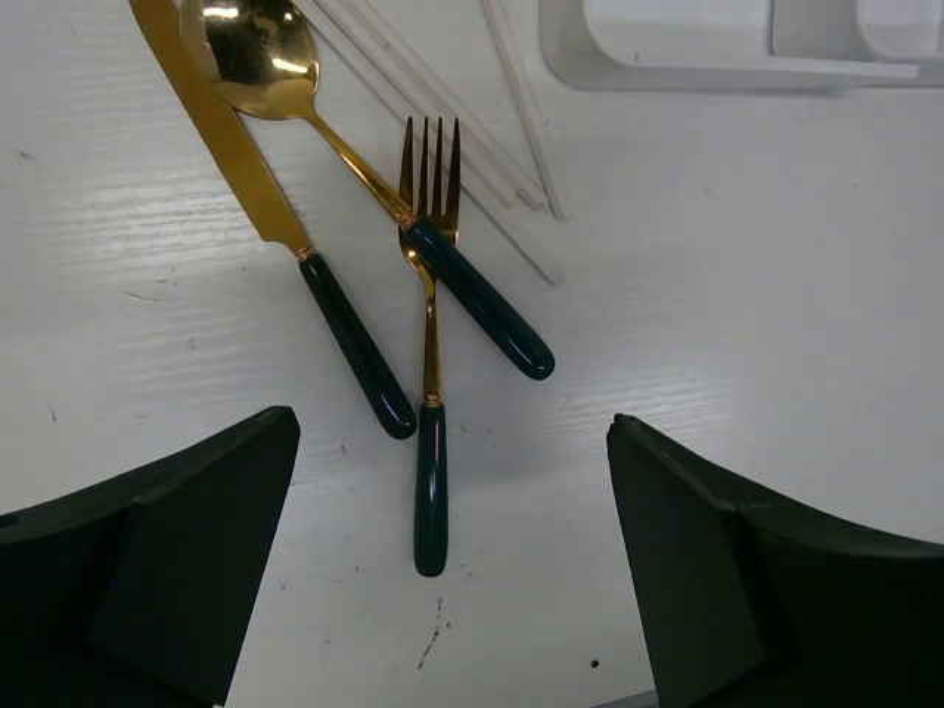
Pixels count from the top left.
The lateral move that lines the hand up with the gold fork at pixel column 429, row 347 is one centimetre to the left.
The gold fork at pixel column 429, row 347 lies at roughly twenty-four centimetres from the camera.
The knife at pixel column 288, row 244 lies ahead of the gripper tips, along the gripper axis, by nine centimetres.
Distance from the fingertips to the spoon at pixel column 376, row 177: eleven centimetres.
